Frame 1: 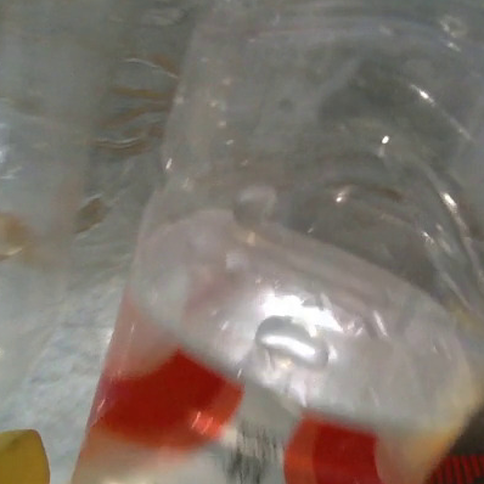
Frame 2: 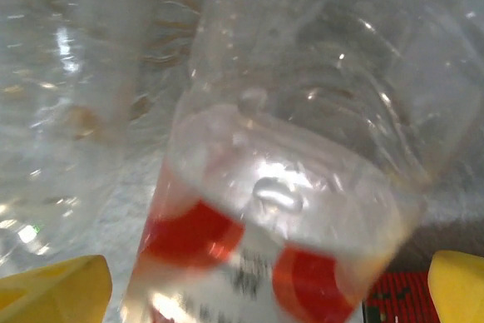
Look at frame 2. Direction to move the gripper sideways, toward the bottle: right.
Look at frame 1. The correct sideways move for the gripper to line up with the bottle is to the right.
